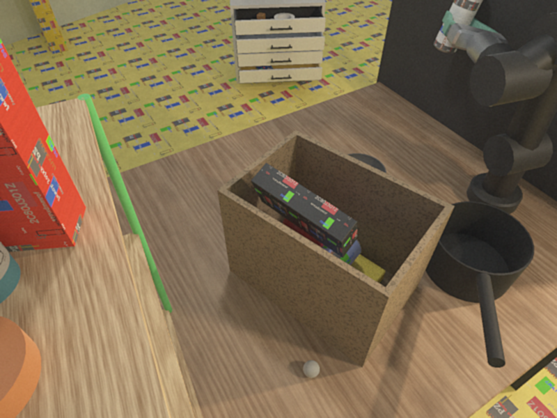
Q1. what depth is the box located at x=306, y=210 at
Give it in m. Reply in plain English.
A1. Somewhere near 0.582 metres.

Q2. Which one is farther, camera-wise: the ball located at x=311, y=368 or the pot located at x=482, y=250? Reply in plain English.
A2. Probably the pot.

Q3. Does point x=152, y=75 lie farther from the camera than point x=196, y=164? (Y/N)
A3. Y

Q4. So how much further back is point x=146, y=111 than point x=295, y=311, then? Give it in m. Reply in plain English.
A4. Point x=146, y=111 is farther by 1.616 metres.

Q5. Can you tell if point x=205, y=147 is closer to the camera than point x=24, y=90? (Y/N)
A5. N

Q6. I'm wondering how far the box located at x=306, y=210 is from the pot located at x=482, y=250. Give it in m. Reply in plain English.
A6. Close to 0.450 metres.

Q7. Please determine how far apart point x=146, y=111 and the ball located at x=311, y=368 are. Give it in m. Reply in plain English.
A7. It's about 2.034 metres.

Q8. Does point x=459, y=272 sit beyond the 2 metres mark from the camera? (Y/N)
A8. N

